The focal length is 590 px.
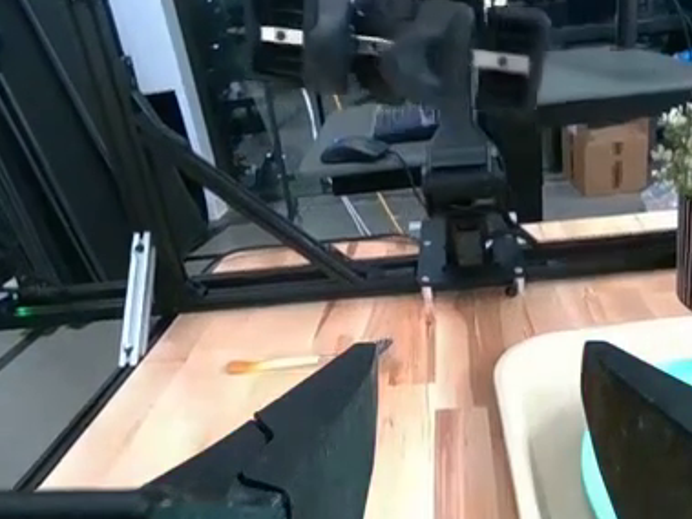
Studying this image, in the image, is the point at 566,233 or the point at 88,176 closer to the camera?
the point at 566,233

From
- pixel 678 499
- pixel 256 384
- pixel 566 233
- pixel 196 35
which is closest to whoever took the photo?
pixel 678 499

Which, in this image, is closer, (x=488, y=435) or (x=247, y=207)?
(x=488, y=435)

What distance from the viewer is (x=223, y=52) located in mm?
3563

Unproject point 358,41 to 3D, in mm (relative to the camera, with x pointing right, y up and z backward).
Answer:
(9, 140, -381)

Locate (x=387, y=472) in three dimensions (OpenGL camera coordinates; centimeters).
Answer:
(3.2, -15.7, -43.5)

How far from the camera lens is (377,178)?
102.3 centimetres

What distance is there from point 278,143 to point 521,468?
10.866 ft

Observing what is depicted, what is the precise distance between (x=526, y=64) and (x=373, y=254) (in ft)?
1.568

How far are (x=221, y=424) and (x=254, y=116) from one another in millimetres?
3371

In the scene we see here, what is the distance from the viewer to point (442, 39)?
14.29 inches

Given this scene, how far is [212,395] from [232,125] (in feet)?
10.905

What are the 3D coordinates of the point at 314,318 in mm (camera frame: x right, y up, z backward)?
(-32, -66, -675)

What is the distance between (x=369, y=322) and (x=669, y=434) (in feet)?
1.896

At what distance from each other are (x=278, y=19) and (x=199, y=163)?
0.305m

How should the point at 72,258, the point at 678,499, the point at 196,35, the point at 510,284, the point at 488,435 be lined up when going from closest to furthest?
1. the point at 678,499
2. the point at 488,435
3. the point at 510,284
4. the point at 72,258
5. the point at 196,35

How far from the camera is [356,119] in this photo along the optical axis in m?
1.298

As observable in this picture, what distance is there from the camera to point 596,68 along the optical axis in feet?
3.829

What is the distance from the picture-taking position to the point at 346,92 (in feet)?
1.309

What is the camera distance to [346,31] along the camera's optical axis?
1.241ft

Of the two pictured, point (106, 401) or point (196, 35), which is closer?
point (106, 401)

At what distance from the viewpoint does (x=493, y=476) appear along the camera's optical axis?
0.408m

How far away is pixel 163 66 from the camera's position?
3.336m
